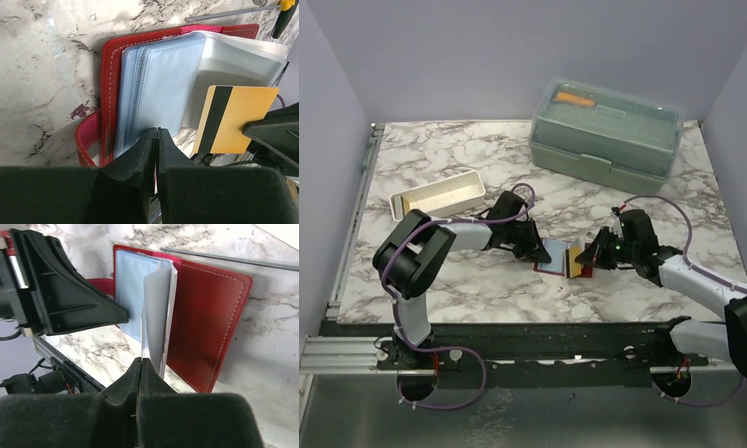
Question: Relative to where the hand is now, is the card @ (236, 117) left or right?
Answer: right

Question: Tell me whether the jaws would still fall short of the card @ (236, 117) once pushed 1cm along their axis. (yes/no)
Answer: yes

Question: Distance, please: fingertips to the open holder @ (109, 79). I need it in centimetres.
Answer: 6.3cm

